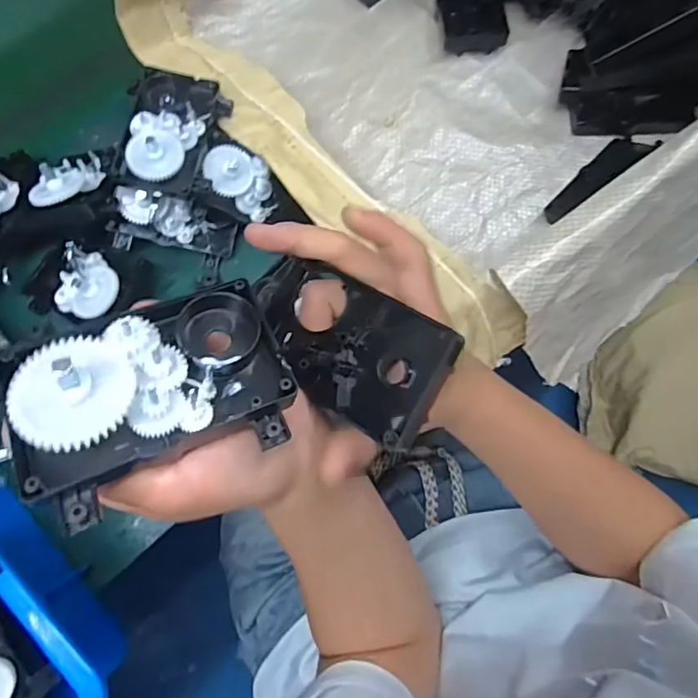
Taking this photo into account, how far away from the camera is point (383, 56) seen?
19.14 inches

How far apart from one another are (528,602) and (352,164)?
378mm

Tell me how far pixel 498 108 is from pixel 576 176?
96mm

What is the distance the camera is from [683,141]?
331 mm

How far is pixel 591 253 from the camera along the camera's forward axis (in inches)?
13.84

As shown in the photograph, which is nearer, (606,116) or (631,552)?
(631,552)

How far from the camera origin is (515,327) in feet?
1.32

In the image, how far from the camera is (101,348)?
0.20m

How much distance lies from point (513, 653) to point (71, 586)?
0.32 meters

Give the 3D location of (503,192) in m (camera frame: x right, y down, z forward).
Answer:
(0.140, -0.145, 0.473)

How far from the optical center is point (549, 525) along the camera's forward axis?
0.43m

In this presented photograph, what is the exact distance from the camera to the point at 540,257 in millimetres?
346

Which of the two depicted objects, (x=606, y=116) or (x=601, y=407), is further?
(x=601, y=407)

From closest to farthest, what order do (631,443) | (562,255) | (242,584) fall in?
(562,255), (242,584), (631,443)

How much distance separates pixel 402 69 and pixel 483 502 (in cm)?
40.9

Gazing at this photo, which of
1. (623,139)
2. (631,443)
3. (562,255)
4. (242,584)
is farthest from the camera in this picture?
(631,443)

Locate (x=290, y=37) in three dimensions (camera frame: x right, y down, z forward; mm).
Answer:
(-56, -303, 478)

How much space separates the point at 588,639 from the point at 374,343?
0.24 m

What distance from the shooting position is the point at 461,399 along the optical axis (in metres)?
0.34

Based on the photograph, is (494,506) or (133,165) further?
(494,506)

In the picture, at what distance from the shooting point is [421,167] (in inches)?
18.65

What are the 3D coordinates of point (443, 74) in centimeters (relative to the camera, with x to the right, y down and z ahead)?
(9.1, -26.6, 48.3)

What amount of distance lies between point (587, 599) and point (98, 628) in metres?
0.35
